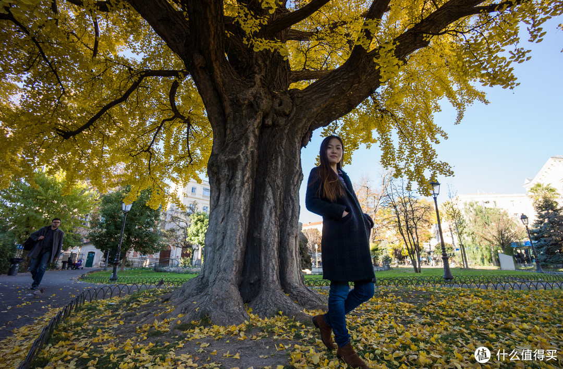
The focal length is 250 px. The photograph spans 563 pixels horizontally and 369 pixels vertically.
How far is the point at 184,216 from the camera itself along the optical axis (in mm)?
31812

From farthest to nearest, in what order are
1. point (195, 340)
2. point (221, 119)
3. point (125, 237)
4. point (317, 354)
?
point (125, 237) > point (221, 119) > point (195, 340) > point (317, 354)

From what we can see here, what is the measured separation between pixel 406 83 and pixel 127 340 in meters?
7.97

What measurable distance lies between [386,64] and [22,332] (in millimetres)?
6279

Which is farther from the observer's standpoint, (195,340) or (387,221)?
(387,221)

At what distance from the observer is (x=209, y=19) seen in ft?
12.5

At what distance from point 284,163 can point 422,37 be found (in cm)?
339

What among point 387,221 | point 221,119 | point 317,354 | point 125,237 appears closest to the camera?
point 317,354

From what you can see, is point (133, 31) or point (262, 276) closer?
point (262, 276)

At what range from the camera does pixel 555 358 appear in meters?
2.03

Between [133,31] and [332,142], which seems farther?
[133,31]

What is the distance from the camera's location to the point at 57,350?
7.79 ft

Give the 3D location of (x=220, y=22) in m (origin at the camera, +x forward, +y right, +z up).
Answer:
(3.97, -0.96, 2.52)

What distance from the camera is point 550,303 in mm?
4332

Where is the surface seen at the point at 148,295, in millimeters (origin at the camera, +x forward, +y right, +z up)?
(5105, -2672, -2222)

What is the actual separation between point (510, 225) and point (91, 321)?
3455cm

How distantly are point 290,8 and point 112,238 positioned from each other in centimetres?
1806

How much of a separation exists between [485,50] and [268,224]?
4.41 metres

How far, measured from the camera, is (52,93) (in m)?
6.31

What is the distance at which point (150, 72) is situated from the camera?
21.8 feet

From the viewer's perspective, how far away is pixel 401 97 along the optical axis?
648 cm

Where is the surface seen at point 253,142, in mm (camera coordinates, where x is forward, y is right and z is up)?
(4375, -488, 721)

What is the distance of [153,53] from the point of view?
7.14 metres
